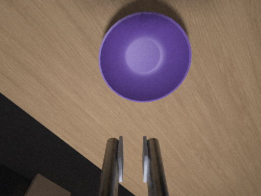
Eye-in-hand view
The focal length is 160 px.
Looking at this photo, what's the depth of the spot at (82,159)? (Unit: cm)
174 cm
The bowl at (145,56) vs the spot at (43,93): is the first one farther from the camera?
no
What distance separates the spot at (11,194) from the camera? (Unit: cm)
172 cm
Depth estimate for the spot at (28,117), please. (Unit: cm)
143 cm
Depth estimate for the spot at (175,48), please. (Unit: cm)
26 cm
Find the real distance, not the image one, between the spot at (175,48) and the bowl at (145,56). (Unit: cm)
5 cm
